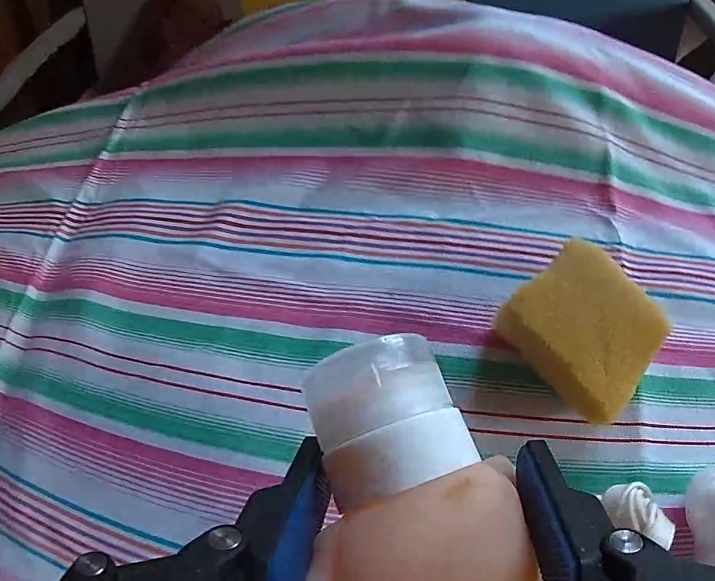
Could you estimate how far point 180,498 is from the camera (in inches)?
6.94

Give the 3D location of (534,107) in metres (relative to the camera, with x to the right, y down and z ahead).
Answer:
(0.101, -0.111, 0.249)

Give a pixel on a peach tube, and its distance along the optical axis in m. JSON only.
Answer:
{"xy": [420, 555], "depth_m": 0.086}

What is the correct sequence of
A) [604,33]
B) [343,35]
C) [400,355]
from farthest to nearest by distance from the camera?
1. [604,33]
2. [343,35]
3. [400,355]

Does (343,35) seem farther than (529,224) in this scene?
Yes

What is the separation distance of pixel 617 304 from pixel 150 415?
21.3 centimetres

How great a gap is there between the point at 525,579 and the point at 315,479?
0.177 ft

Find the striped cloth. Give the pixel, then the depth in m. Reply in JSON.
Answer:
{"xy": [351, 220], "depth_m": 0.251}

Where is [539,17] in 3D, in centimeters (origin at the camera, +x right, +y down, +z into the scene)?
(12.2, -20.0, 27.7)

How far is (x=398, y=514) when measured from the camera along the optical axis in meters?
0.092

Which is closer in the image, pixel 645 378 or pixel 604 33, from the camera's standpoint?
pixel 645 378

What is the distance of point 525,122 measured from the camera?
249mm

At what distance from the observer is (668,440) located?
0.169m

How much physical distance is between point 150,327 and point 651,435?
0.248m

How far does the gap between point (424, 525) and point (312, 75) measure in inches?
10.85

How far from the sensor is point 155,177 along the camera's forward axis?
0.290 metres

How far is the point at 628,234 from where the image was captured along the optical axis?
0.758ft

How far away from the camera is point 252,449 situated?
188mm

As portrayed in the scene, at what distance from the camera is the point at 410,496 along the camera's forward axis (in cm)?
9.5
